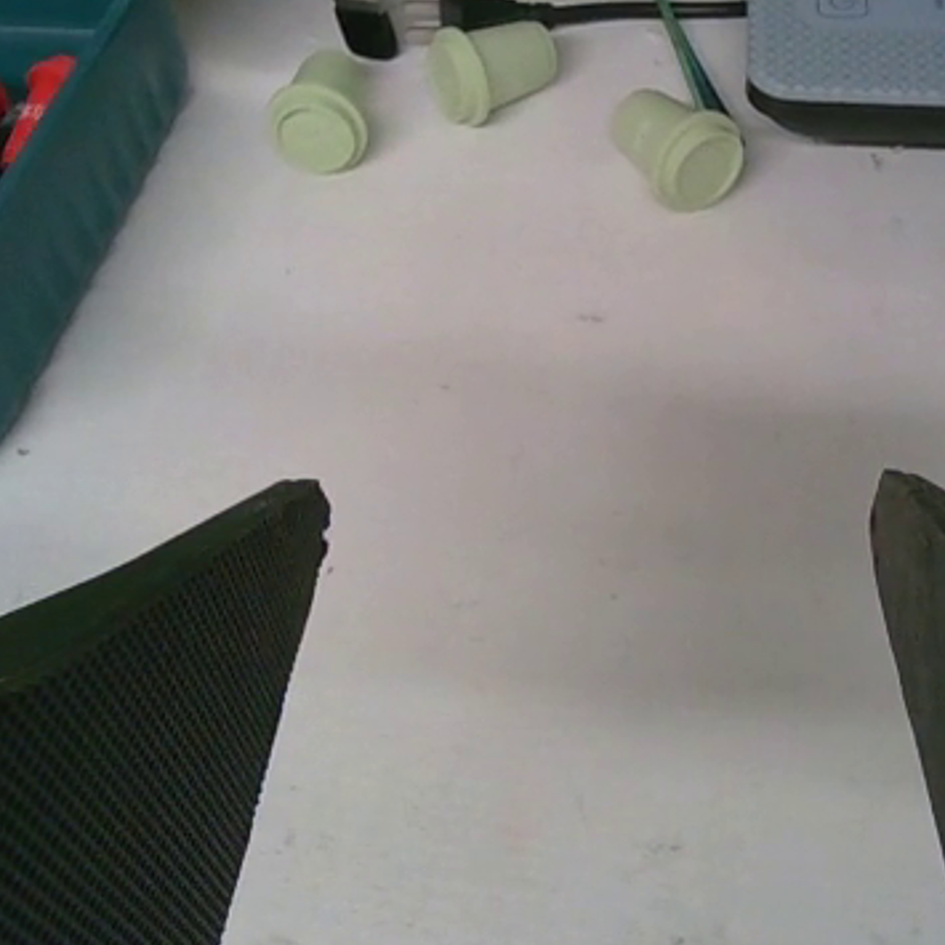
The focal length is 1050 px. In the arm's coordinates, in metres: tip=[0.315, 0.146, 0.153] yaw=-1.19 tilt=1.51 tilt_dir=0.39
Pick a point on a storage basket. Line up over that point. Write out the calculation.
Storage basket: pixel (30, 243)
Spot straight below the gripper: (619, 783)
Error right in the picture ≈ -0.175 m
Error up in the picture ≈ 0.145 m
Picture right, in the arm's axes = (cos(yaw), sin(yaw)) = (cos(-1.19), sin(-1.19)) = (0.372, -0.928)
Picture up, in the arm's axes = (-sin(yaw), cos(yaw)) = (0.928, 0.372)
Move = error right * picture right + error up * picture up = -0.175 * (0.372, -0.928) + 0.145 * (0.928, 0.372) = (0.069, 0.216) m
Target = tip + move = (0.315, 0.146) + (0.069, 0.216) = (0.384, 0.362) m
Distance to move = sqrt(0.069^2 + 0.216^2) = 0.227 m
Already lined up (within 0.02 m)? 0.227 >= 0.02, so no
